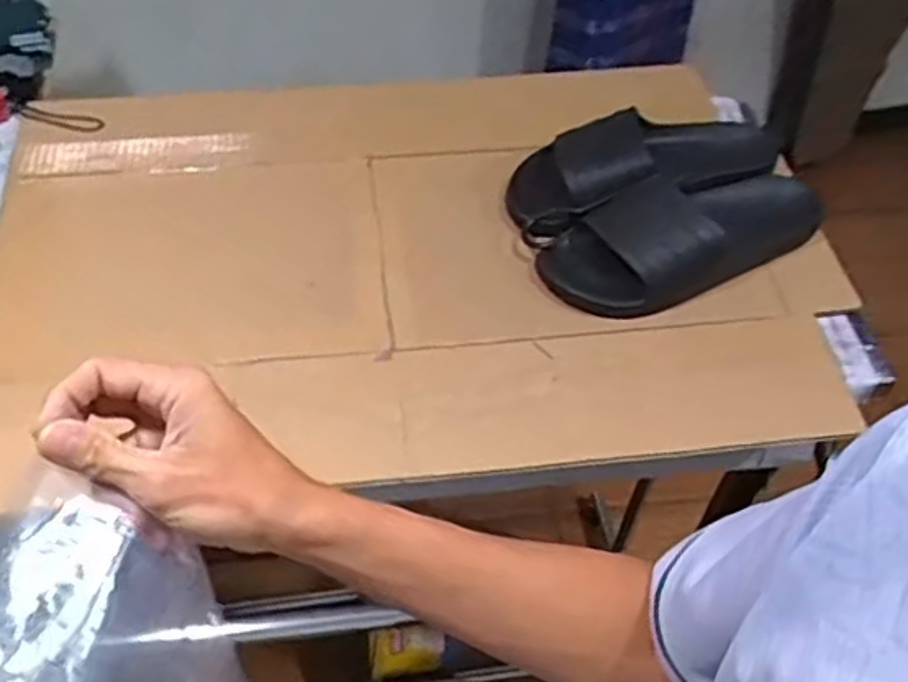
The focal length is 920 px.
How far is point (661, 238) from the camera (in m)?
0.82
